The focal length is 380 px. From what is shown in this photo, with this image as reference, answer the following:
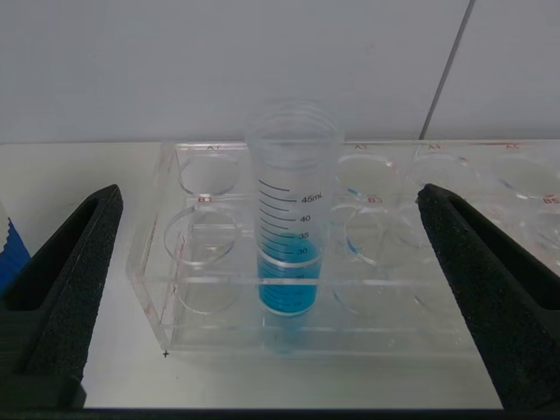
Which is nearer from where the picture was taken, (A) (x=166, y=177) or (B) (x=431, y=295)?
(B) (x=431, y=295)

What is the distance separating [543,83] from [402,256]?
0.610ft

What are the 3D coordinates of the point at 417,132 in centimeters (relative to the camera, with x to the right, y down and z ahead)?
(11.4, -6.5, 32.7)

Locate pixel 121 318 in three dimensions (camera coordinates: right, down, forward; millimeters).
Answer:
(-94, 64, 213)

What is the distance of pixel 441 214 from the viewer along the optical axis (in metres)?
0.112

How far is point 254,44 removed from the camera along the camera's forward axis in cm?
26.1

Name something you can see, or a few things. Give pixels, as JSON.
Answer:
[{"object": "blue tube", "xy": [291, 233]}]

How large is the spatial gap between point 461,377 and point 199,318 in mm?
140

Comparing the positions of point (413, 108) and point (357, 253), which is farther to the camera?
point (413, 108)

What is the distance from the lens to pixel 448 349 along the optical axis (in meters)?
0.211

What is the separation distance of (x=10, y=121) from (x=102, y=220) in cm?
27.4

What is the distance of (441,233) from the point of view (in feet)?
0.368

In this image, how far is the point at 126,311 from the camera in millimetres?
216

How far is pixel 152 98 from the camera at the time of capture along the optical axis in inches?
11.26

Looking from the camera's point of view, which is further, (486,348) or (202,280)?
(202,280)

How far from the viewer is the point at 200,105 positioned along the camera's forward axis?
0.963 ft

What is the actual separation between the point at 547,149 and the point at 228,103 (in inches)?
10.69

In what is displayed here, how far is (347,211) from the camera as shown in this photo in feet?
0.867
